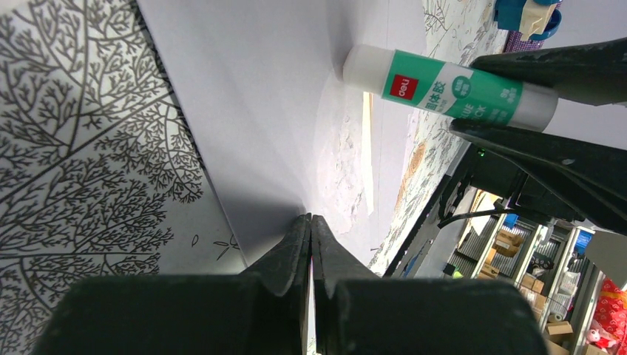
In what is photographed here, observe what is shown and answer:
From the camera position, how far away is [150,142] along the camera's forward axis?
7.9 cm

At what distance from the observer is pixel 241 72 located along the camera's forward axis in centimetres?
9.2

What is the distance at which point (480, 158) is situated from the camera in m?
0.452

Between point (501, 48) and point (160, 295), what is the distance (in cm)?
45.9

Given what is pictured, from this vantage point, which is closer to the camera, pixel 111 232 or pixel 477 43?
pixel 111 232

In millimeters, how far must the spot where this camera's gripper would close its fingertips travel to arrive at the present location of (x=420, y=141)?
149

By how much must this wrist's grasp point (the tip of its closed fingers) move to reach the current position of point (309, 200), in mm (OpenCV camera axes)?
(0, -10, 2)

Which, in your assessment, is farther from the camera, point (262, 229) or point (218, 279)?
point (262, 229)

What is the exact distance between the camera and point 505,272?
363.9cm

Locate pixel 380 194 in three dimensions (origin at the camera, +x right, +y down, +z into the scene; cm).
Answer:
(4.6, 0.9, 22.6)

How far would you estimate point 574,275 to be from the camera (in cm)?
329.4

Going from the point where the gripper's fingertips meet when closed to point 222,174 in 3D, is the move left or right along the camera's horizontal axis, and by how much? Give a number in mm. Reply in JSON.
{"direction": "left", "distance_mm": 27}

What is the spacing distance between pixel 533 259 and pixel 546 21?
4123mm

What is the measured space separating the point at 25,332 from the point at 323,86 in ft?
0.374

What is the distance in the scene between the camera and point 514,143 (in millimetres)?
109

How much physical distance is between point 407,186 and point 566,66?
184 millimetres

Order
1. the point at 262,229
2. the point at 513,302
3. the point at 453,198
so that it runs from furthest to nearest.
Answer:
the point at 453,198, the point at 262,229, the point at 513,302

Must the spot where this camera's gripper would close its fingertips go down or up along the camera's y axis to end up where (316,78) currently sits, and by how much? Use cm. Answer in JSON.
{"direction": "up", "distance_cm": 5.7}

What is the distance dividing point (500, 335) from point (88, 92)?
0.080 metres

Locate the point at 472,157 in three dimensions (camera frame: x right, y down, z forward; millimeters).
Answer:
(223, -33, 448)

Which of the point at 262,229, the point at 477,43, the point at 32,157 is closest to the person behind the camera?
the point at 32,157

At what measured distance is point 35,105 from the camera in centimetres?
5.9

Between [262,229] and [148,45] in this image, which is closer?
[148,45]

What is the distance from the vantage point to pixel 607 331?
9.693 feet

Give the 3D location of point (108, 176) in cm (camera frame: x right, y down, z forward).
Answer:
(-4.8, -0.1, 7.4)

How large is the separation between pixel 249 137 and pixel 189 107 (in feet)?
0.080

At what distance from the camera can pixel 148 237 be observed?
89 mm
